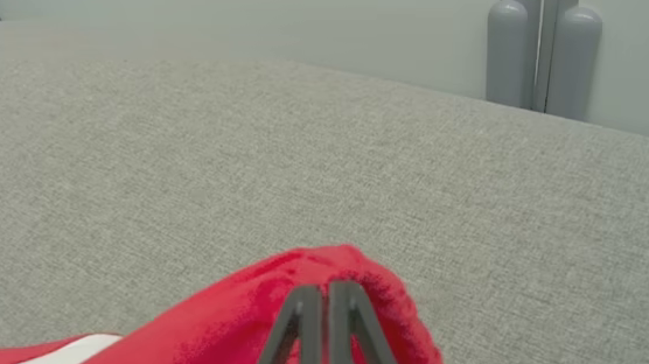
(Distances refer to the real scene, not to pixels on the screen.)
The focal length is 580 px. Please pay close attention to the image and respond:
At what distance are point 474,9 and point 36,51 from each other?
0.42 metres

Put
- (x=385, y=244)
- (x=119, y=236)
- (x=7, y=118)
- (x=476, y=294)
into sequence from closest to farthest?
(x=476, y=294) < (x=385, y=244) < (x=119, y=236) < (x=7, y=118)

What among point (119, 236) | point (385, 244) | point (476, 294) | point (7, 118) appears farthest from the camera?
point (7, 118)

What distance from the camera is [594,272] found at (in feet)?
0.72

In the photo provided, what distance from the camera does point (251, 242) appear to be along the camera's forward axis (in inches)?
10.18

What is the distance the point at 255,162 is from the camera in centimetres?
30.1

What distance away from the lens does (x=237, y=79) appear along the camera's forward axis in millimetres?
370

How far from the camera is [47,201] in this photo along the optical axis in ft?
1.02

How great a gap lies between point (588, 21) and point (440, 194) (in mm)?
380

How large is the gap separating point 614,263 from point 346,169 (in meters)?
0.12

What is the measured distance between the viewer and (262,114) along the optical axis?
1.093 feet

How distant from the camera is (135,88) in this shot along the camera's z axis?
0.38 meters

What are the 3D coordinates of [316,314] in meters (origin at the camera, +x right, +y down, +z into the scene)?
(-0.001, 0.021, 0.090)

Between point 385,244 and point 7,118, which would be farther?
point 7,118

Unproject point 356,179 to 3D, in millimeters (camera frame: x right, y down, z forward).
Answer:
(15, -1, 279)

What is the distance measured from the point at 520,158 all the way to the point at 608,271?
0.252 feet

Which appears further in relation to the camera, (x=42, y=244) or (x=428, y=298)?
(x=42, y=244)

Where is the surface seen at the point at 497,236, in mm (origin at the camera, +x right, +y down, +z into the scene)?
(71, 23, 239)

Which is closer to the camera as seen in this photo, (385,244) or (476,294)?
(476,294)

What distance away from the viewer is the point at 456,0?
0.62 m

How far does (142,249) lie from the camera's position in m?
0.27

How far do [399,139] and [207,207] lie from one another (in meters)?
0.10

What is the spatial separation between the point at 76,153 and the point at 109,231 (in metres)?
0.08
